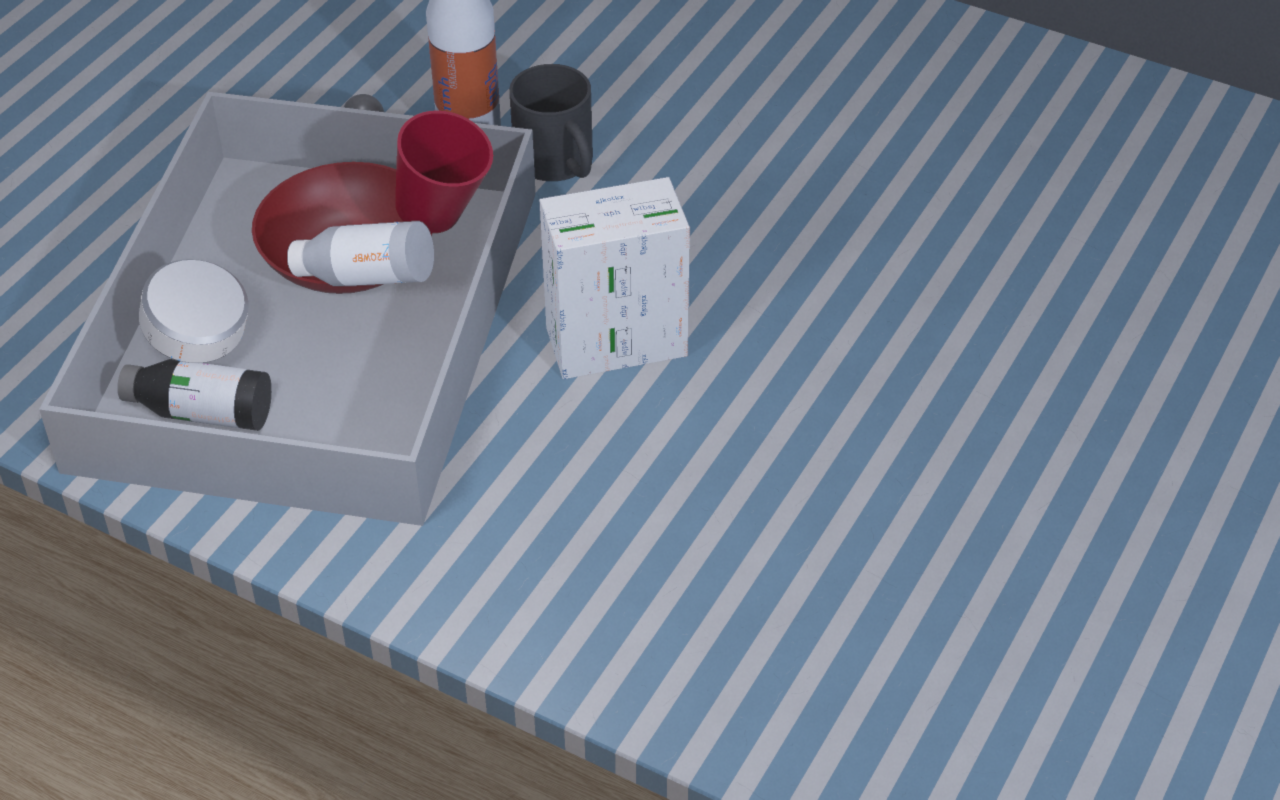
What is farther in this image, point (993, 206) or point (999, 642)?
point (993, 206)

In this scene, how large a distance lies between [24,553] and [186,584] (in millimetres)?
217

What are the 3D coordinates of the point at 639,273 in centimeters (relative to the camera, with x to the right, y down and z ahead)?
(0.0, -10.1, 166.1)

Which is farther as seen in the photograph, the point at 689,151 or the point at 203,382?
the point at 689,151

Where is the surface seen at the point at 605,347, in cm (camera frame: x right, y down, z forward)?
(-2.8, -4.3, 171.2)

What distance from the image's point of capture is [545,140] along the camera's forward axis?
1.866 m

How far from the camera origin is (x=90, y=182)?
6.242ft

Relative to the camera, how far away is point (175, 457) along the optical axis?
161.5cm

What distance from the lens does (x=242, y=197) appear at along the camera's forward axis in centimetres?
188.3

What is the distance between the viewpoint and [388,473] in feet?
5.183

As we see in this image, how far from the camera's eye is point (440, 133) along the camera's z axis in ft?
5.804

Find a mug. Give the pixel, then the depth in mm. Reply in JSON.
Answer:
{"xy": [555, 119], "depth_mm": 1848}

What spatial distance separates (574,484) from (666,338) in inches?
6.24

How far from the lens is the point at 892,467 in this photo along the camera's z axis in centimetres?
165.8

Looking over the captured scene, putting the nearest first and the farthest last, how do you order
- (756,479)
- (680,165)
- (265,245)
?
(756,479), (265,245), (680,165)

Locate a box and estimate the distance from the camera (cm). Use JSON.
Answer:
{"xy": [615, 277], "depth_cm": 165.8}

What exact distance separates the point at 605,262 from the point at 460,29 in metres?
0.314

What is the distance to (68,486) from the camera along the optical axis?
5.408ft

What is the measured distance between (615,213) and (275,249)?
33.7cm
